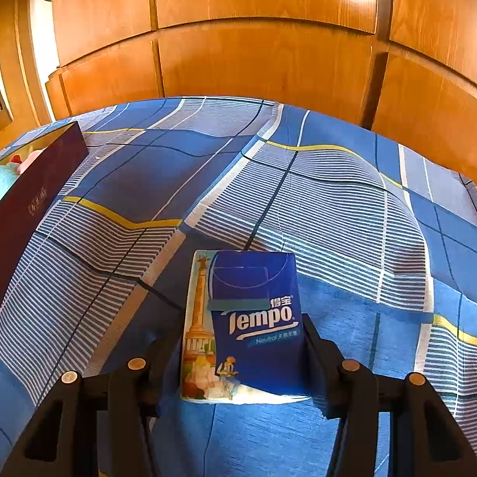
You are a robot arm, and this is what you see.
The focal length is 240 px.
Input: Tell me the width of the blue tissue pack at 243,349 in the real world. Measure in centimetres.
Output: ~5.0 cm
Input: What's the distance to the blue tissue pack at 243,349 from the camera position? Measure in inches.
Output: ~3.5 in
